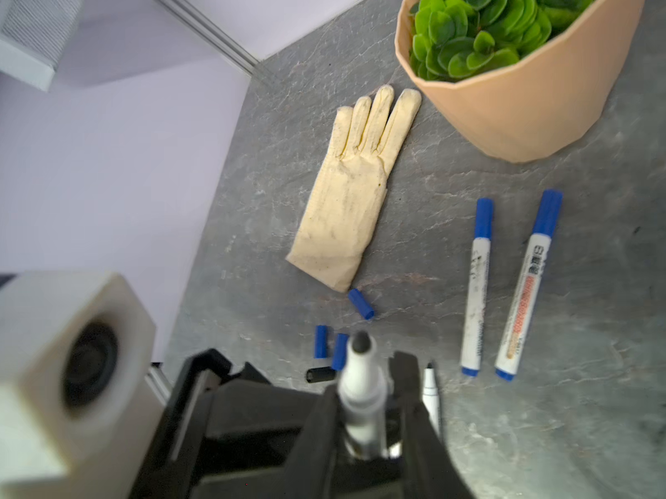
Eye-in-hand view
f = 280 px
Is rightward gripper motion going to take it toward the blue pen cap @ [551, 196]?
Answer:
Yep
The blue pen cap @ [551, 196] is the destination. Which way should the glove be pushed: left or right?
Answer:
Right
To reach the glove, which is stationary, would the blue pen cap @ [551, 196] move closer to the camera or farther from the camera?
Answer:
Farther
